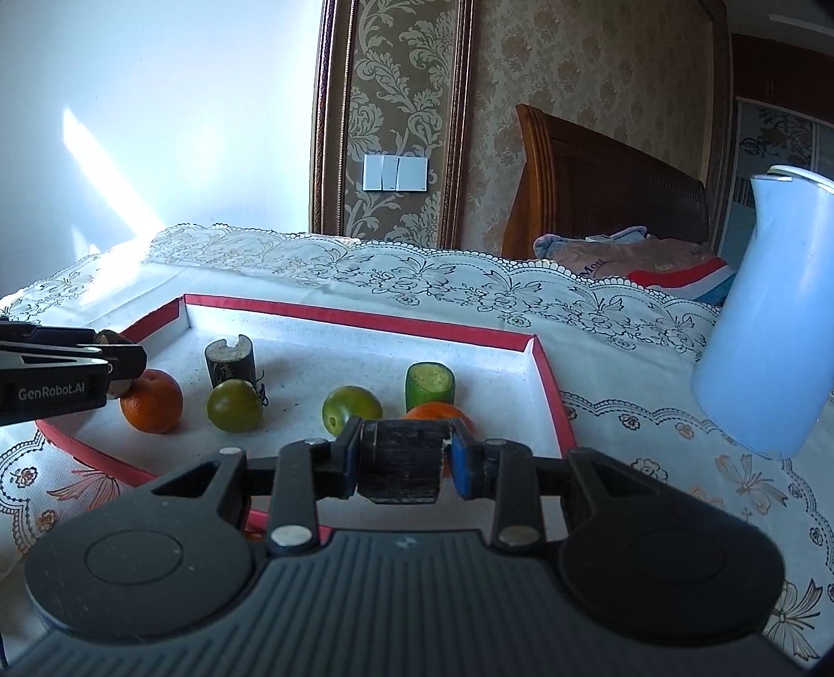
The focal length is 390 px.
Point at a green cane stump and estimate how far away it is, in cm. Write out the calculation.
Position in the image: (430, 385)
Edge pixels: (405, 387), (455, 387)
Span in the image = 455 - 405 = 50 px
Real span ≈ 3.1 cm
Depth = focal length * real span / span in the image = 390 * 3.1 / 50 = 24.2 cm
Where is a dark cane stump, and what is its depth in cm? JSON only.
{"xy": [229, 361], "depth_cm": 23.2}
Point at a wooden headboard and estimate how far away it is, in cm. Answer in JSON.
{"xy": [599, 177], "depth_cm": 118.6}
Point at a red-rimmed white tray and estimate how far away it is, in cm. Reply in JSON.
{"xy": [360, 316], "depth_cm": 30.6}
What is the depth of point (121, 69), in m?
0.543
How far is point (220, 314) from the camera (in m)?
0.317
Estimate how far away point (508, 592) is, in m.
0.043
